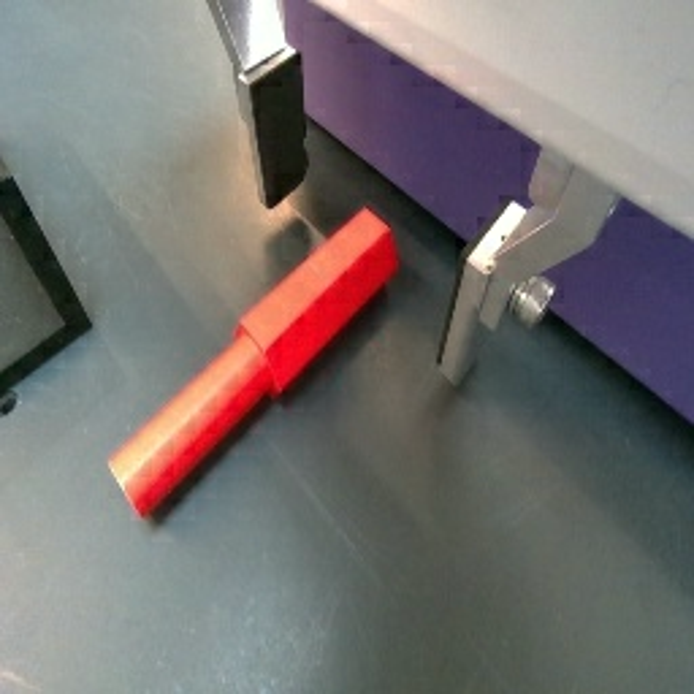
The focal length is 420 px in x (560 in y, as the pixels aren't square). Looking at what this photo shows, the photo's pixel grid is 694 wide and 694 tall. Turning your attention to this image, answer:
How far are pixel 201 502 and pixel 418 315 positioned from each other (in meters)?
0.09

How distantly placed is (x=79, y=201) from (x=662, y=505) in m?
0.23

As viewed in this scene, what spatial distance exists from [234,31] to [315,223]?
0.06 meters

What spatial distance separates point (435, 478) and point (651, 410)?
74 mm

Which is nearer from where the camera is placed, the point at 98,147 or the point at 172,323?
the point at 172,323

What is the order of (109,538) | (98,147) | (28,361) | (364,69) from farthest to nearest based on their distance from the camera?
(98,147) → (364,69) → (28,361) → (109,538)

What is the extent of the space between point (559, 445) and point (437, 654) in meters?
0.06

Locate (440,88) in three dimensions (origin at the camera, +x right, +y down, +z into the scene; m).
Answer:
(0.034, -0.065, 0.141)

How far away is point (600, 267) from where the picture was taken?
0.13 metres

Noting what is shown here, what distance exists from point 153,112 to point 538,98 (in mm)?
201

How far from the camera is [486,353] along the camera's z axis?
5.67 inches

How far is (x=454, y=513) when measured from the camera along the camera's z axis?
11.9cm

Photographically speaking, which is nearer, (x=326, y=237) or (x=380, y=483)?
(x=380, y=483)

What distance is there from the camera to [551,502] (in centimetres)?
12.0

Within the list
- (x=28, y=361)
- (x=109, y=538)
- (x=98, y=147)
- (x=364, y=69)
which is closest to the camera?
(x=109, y=538)

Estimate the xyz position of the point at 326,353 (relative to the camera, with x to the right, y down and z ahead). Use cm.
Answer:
(-0.4, 0.2, 14.4)

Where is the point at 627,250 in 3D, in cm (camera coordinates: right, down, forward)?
(8.2, -2.0, 11.9)

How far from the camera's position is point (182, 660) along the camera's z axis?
10.2 cm

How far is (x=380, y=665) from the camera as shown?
102mm

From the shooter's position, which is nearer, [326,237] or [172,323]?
[172,323]

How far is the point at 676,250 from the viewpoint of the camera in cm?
11.0

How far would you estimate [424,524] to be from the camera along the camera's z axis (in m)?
0.12

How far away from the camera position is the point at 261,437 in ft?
0.42
